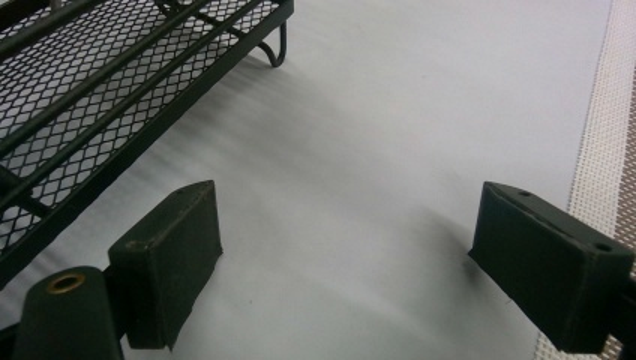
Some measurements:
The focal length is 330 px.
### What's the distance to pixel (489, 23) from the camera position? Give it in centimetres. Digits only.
16.3

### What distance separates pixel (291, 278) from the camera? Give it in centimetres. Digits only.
10.0

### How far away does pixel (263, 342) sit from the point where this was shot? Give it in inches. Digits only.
3.6

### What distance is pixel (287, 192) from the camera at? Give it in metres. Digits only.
0.114

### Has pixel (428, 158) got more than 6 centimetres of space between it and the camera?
Yes

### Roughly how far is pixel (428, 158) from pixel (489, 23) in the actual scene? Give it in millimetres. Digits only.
94

